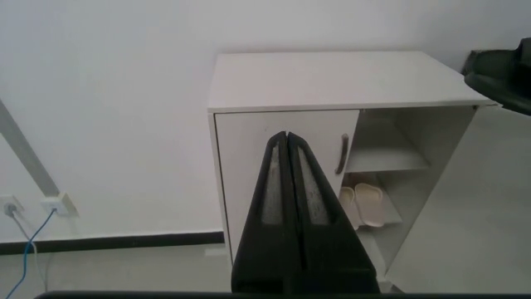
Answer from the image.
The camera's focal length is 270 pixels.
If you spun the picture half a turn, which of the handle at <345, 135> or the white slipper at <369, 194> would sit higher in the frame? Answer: the white slipper
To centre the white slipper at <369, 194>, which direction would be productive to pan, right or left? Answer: right
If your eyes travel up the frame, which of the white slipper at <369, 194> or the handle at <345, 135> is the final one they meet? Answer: the handle
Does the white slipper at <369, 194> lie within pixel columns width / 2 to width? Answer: yes
